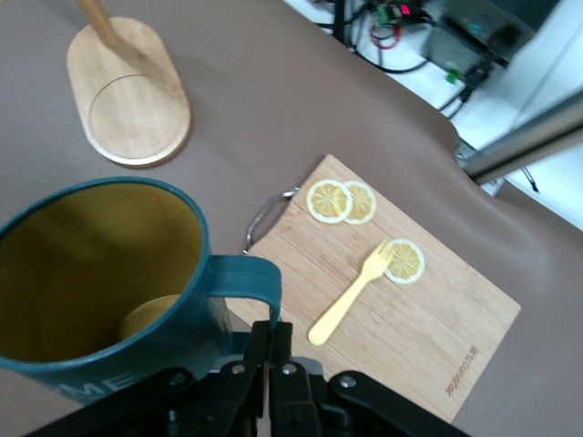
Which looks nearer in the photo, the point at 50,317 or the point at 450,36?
the point at 50,317

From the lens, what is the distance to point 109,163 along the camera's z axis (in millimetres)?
460

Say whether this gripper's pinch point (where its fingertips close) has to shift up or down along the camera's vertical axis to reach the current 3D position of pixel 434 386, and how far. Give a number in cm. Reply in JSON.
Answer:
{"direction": "down", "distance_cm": 14.3}

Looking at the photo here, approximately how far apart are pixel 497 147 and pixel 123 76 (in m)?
0.49

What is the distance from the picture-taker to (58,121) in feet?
1.52

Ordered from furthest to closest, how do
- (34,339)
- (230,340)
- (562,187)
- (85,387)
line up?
(562,187) → (230,340) → (34,339) → (85,387)

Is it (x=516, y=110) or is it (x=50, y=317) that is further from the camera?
(x=516, y=110)

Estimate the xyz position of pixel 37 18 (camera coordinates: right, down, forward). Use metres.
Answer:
(-0.354, -0.281, 0.484)

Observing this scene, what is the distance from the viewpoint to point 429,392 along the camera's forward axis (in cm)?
43.6

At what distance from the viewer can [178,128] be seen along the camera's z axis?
46.7 centimetres

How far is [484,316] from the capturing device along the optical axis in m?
0.46

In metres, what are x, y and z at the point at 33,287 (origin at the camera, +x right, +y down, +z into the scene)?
(-0.104, 0.026, 0.139)

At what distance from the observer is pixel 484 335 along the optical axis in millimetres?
456

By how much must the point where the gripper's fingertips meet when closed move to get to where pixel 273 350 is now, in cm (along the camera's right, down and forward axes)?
(0.2, -1.3, -2.8)

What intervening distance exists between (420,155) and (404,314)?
22.3 cm

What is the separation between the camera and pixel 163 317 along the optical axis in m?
0.11

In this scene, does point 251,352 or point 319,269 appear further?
point 319,269

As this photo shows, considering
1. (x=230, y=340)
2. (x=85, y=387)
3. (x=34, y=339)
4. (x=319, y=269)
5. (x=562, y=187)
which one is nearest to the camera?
(x=85, y=387)

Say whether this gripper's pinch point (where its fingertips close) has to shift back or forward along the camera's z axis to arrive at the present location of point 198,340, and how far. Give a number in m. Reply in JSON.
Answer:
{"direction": "back", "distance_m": 0.032}

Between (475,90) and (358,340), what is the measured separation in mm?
402

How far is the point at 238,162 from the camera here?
0.48 m

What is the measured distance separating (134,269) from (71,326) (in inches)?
1.42

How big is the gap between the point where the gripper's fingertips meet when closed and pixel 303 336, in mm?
280

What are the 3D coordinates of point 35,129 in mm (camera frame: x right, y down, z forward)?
(-338, -121, 458)

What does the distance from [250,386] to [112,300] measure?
10.2 cm

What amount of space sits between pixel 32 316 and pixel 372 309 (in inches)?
14.81

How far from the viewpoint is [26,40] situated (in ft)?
1.57
